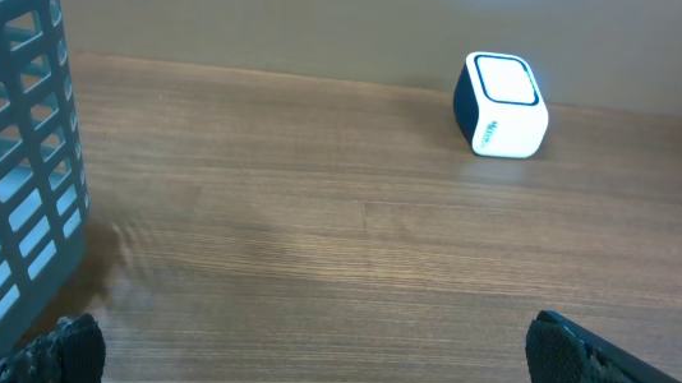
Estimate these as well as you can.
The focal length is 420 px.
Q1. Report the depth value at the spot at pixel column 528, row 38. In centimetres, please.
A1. 60.6 centimetres

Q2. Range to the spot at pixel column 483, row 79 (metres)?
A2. 0.513 metres

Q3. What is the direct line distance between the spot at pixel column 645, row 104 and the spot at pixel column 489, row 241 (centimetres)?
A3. 48.6 centimetres

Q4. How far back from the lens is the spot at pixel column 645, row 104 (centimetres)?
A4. 68.6 centimetres

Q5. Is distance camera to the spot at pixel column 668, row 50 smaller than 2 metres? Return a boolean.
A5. True

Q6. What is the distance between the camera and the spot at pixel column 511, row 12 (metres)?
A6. 0.580 metres

